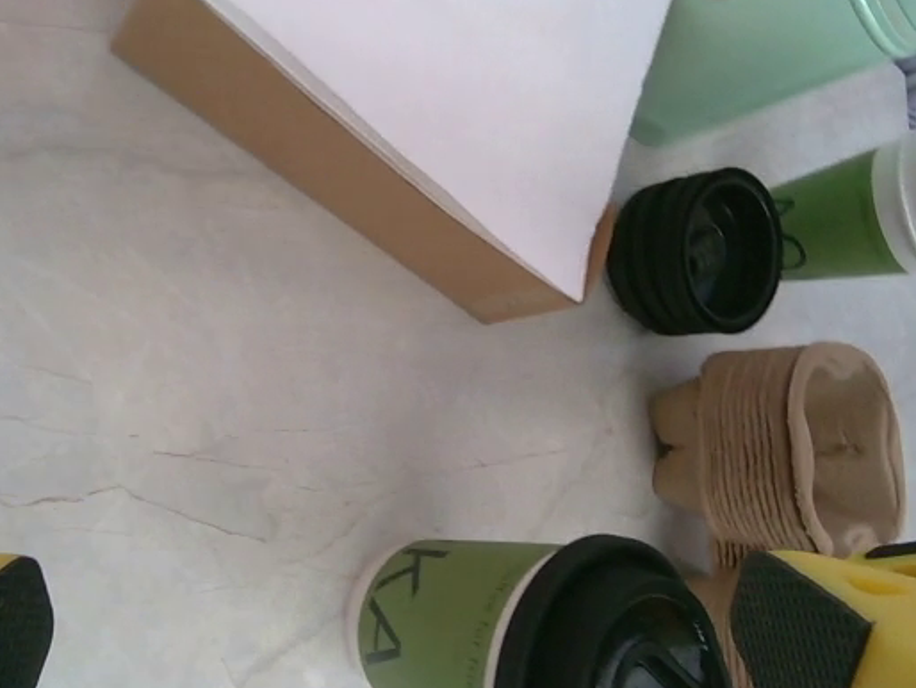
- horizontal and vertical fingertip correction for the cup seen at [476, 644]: 26 mm right, then 102 mm down
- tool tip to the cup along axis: 75 mm
